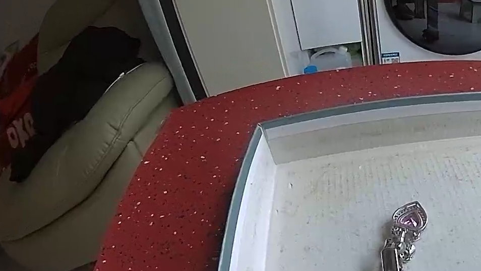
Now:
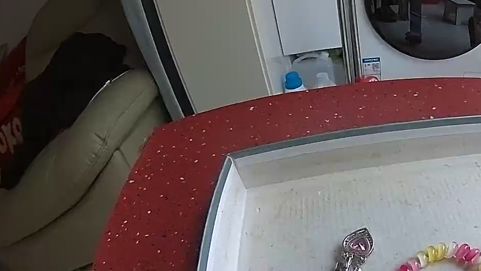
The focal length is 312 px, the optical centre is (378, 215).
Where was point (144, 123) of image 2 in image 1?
[159, 116]
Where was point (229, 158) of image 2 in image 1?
[259, 129]
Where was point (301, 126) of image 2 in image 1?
[334, 103]
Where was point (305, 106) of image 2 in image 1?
[336, 85]
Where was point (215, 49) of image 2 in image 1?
[233, 41]
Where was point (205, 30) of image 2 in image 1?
[223, 22]
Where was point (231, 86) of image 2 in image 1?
[249, 78]
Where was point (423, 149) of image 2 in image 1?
[470, 123]
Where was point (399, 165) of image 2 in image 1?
[444, 140]
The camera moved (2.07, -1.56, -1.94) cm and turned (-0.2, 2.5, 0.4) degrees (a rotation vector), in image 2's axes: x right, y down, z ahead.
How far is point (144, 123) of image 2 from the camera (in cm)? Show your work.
Same point in image 1: (159, 116)
Lens distortion: too large to triangulate
Depth ≈ 68.4 cm
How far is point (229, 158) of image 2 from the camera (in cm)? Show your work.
Same point in image 1: (259, 129)
Lens distortion: too large to triangulate
Depth ≈ 19.8 cm
